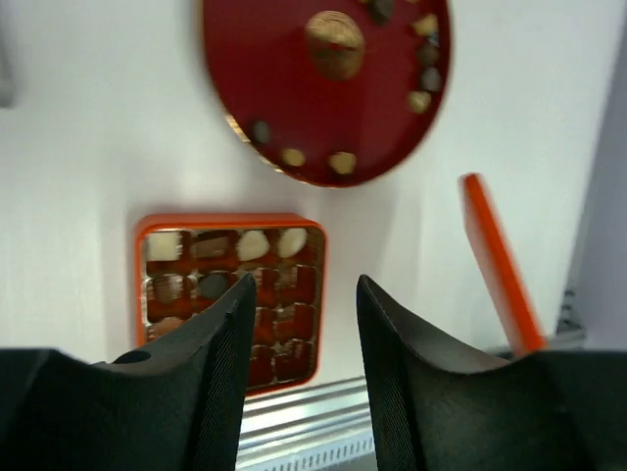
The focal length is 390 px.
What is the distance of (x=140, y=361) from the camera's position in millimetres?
70

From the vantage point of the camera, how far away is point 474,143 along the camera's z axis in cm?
54.4

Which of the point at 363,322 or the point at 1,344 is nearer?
the point at 363,322

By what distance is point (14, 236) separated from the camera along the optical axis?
1.070ft

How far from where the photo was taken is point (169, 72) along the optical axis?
0.35 meters

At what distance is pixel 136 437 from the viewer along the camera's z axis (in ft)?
0.18

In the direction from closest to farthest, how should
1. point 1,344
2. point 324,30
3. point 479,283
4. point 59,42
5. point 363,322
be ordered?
point 363,322
point 59,42
point 1,344
point 324,30
point 479,283

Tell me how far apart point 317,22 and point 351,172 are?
0.16 meters

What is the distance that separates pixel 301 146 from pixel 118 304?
248mm

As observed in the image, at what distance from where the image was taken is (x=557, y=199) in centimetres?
66.0

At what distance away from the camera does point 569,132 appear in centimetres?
63.8

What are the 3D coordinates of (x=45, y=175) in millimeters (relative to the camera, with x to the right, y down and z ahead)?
(-232, -54, 328)

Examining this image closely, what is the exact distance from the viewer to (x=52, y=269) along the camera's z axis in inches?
13.53

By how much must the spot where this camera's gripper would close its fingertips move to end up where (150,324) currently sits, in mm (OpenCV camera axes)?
(-152, 64, 214)

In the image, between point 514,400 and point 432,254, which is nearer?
point 514,400

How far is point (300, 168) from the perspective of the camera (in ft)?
1.39

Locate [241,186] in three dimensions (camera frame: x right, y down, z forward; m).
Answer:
(-0.077, -0.054, 0.407)

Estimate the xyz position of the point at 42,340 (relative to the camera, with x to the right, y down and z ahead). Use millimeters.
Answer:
(-251, 95, 351)

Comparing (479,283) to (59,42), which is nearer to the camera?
(59,42)

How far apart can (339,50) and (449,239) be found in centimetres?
30.2

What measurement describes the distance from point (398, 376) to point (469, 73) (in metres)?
0.53

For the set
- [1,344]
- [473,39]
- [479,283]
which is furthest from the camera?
[479,283]

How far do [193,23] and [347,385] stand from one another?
46.6 centimetres

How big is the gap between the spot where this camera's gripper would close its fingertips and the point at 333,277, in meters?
0.34

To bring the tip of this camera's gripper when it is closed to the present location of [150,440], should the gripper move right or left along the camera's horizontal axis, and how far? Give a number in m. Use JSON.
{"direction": "left", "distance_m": 0.022}

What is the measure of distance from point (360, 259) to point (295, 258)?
0.343 feet

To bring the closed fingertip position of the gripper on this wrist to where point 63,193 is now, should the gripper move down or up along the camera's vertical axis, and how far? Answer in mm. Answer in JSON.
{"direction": "up", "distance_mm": 57}
